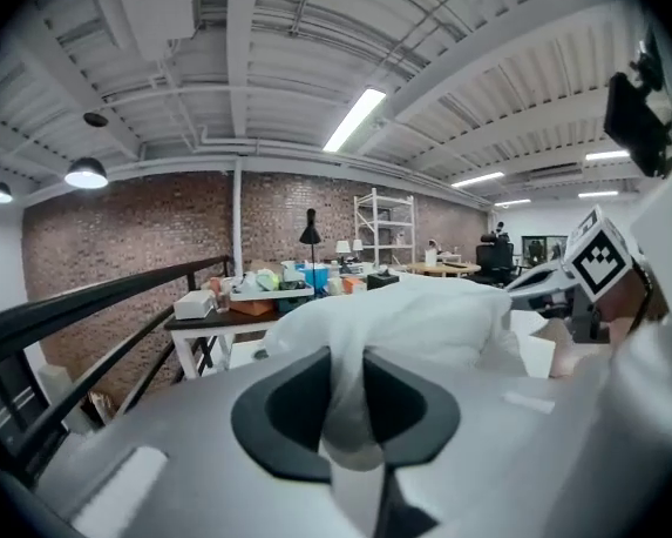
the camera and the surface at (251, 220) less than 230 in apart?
Yes.
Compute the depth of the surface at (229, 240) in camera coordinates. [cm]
251.6
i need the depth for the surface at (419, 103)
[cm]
141.2
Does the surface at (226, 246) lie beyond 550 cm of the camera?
No.
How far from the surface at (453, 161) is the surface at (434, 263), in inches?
118.7
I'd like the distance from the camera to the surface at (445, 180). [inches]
170.4
